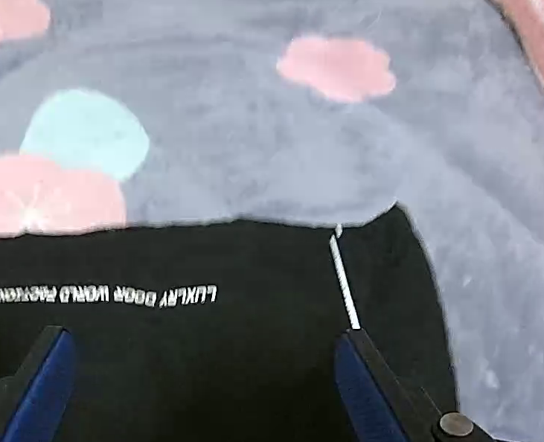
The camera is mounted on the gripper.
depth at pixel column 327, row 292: 36 centimeters.
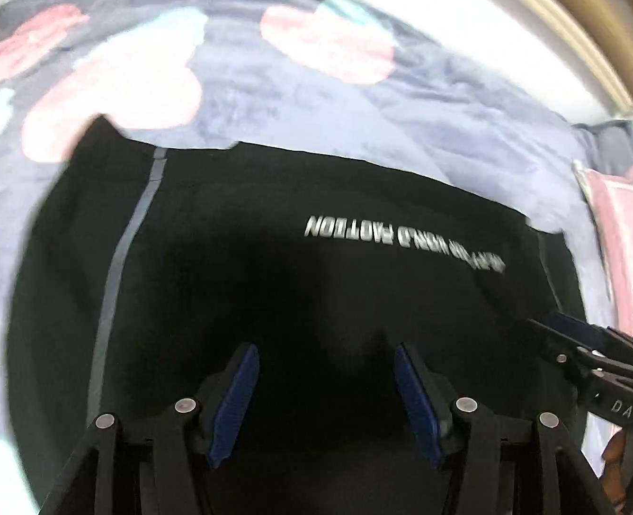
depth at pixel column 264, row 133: 27 centimeters.
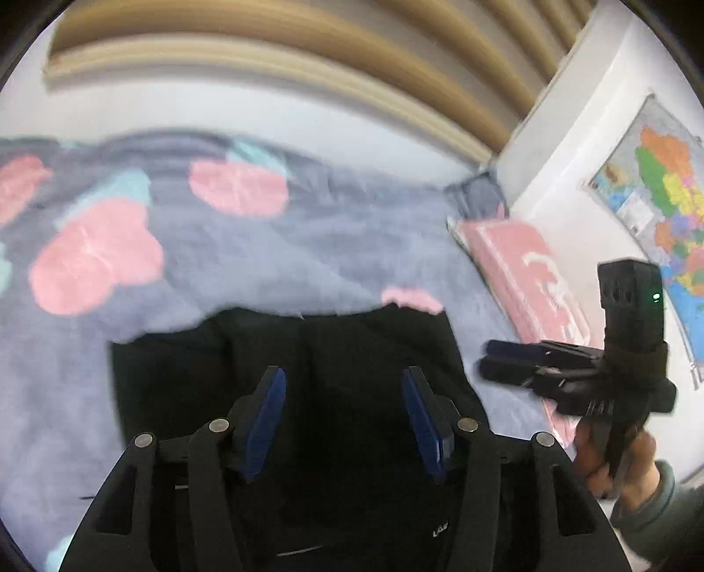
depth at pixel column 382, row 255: 57 centimeters.
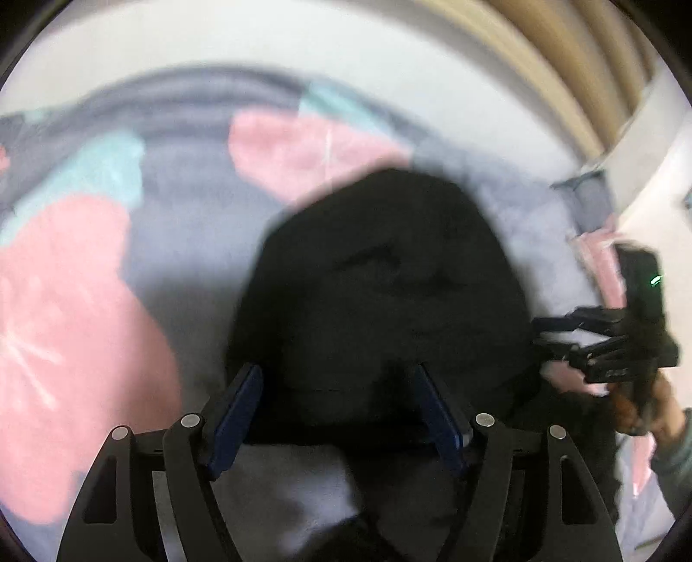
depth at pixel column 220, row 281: 16 centimeters.
